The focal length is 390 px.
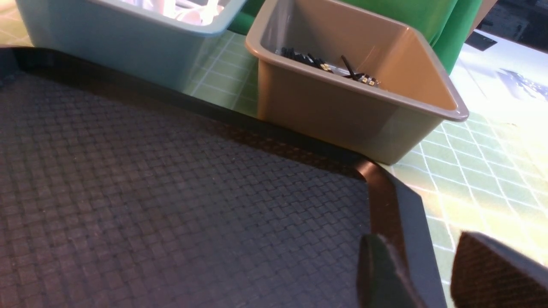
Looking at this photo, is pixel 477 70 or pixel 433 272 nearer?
pixel 433 272

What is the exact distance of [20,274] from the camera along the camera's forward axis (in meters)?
0.23

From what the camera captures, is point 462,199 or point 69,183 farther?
point 462,199

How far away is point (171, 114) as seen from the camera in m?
0.39

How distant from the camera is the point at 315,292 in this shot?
0.26 meters

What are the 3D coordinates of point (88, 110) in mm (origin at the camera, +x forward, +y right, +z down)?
(361, -178, -47)

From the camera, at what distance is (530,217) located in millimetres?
408

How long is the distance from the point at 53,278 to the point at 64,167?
0.10 m

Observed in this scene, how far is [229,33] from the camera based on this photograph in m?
0.62

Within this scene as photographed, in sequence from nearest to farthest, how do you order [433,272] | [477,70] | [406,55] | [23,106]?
[433,272], [23,106], [406,55], [477,70]

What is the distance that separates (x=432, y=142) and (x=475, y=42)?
2.085 feet

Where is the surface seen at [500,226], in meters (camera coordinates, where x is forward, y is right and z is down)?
(0.384, 0.215, 0.064)

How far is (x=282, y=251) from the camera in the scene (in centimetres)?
28.3

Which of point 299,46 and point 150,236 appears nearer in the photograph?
point 150,236

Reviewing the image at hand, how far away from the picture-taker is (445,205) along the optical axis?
1.298 ft

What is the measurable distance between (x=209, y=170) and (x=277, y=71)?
0.11 meters

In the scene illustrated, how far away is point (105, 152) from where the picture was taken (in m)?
0.32

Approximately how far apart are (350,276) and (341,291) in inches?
0.69

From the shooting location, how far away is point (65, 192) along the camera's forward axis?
0.916ft

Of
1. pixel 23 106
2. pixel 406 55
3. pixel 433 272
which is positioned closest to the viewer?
pixel 433 272

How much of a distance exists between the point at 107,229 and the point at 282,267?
12.3 cm

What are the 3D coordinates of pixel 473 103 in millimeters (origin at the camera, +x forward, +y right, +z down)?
(642, 316, -96)

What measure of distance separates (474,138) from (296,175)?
1.012ft
